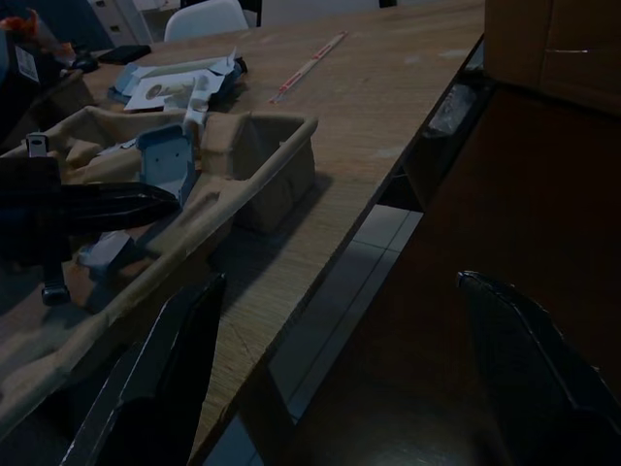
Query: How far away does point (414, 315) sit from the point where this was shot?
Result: 7.9 in.
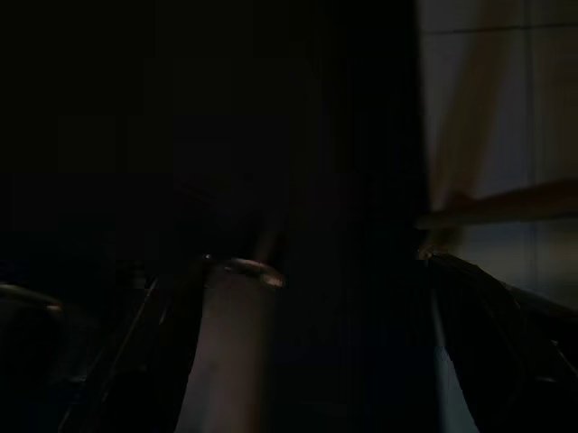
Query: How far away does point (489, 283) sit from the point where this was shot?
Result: 3.4 in.
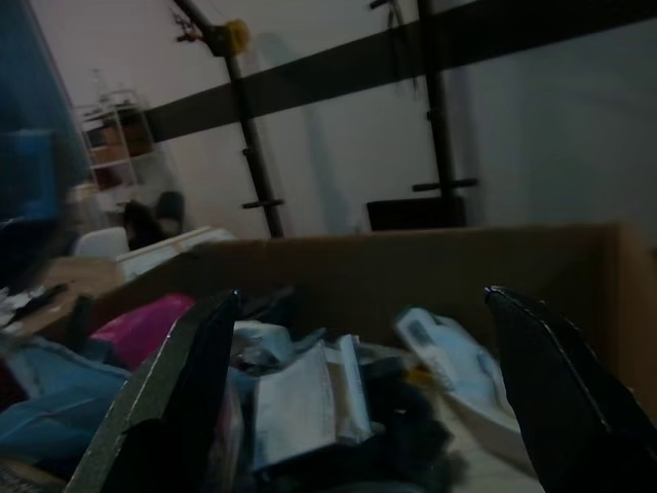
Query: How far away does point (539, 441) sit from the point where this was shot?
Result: 3.1 in.
